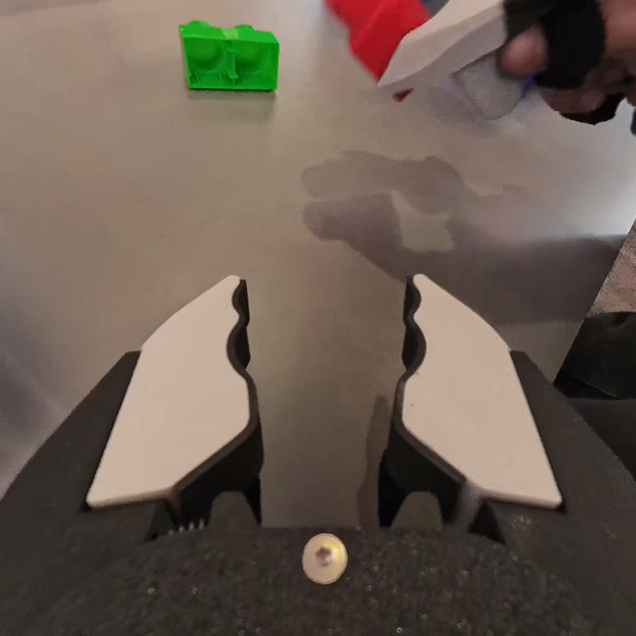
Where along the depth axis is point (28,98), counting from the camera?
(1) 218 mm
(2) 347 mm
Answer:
1
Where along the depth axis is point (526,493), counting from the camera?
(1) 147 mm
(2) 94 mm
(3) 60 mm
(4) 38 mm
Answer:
3
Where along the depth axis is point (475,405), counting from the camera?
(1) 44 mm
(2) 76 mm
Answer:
2
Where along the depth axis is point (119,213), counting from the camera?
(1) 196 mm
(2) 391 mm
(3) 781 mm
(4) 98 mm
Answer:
1
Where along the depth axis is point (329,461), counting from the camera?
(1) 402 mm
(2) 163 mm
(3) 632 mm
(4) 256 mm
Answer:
2
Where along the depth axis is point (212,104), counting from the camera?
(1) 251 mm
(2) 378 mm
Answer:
1
